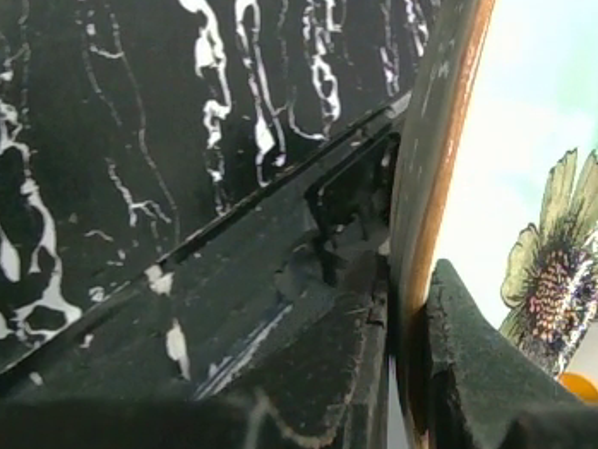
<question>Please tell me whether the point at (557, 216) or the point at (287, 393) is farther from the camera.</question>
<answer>point at (557, 216)</answer>
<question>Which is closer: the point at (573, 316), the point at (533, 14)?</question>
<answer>point at (533, 14)</answer>
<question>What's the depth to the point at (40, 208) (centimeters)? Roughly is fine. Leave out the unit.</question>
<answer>29</answer>
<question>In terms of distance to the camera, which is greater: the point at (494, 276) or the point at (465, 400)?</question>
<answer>point at (494, 276)</answer>
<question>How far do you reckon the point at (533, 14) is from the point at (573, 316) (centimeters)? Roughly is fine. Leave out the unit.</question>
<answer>13</answer>
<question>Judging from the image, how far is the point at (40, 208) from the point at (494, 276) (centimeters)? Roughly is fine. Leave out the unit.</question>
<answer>18</answer>
